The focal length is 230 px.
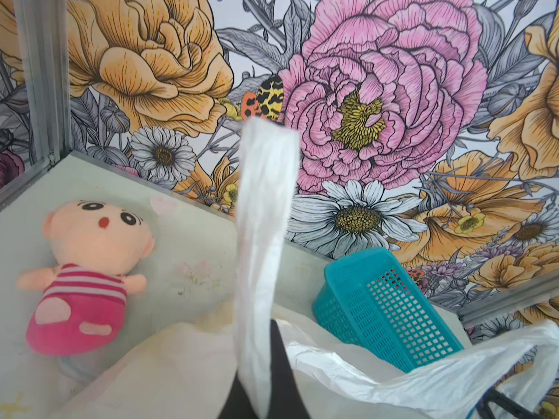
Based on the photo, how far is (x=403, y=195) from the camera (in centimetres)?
52.2

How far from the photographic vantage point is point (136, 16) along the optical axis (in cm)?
31.6

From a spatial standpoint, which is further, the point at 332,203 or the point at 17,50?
the point at 332,203

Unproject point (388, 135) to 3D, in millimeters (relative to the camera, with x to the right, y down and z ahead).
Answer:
(195, -127, 436)

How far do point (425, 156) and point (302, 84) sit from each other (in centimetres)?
27.1

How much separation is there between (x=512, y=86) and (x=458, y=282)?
0.538m

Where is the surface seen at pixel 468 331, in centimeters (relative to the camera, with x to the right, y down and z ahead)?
(61.9, 37.5, 82.3)

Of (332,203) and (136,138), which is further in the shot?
(332,203)

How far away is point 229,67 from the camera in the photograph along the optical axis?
36.1cm

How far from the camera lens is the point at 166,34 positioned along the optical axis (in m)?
0.330

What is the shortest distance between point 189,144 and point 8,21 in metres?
0.263

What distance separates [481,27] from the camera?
337 millimetres

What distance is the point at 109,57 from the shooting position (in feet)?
1.138

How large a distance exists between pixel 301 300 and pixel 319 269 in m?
0.105

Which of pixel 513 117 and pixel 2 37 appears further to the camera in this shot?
pixel 513 117

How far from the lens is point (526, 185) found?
503 mm

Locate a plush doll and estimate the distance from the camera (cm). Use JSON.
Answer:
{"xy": [89, 268], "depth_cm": 27.0}

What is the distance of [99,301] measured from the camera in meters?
0.260
